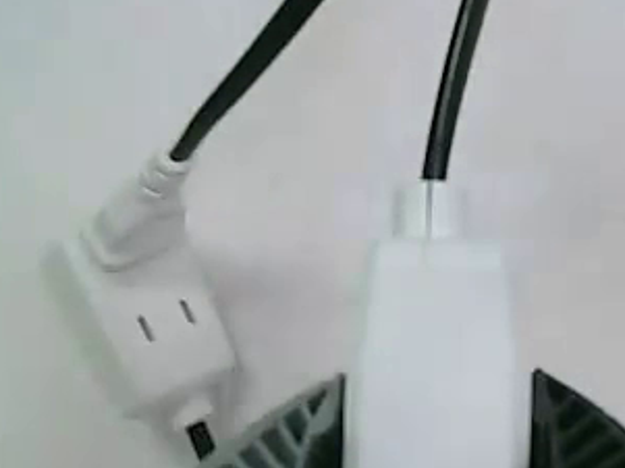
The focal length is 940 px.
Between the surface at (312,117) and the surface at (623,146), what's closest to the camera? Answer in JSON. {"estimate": "surface at (623,146)"}
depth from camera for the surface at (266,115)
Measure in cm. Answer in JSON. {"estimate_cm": 24.8}
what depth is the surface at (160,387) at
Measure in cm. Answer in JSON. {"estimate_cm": 23.6}
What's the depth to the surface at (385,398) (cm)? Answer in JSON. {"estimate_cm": 11.0}
